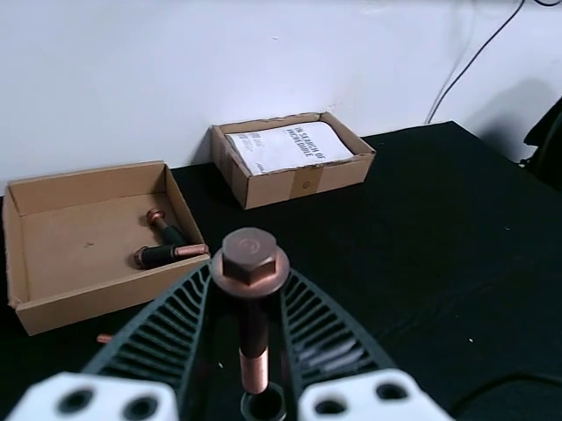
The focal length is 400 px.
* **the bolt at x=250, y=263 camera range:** 10.6 cm.
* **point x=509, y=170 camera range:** 56.9 cm.
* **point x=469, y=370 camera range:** 34.0 cm.
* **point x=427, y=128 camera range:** 62.0 cm.
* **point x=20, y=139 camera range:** 39.4 cm.
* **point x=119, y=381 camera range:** 7.6 cm.
